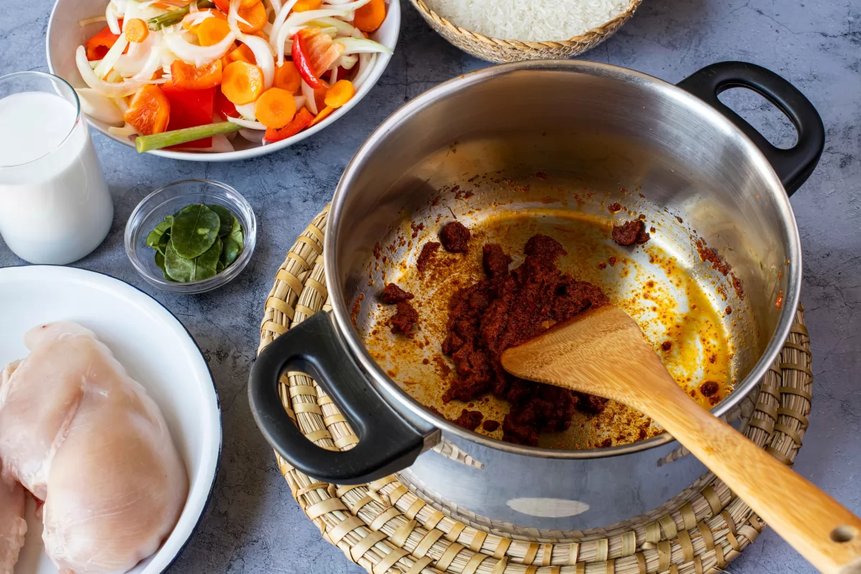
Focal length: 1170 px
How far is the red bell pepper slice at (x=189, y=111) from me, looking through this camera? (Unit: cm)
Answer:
The depth is 69 centimetres.
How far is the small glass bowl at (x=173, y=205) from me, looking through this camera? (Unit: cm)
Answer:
The depth is 69 centimetres.
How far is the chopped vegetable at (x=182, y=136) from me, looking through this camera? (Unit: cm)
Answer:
The depth is 67 centimetres.
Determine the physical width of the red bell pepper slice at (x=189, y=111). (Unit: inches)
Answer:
Best guess: 1 inch.
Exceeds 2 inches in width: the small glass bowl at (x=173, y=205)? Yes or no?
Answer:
Yes.
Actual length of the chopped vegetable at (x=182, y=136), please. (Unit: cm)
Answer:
Probably 6 centimetres.
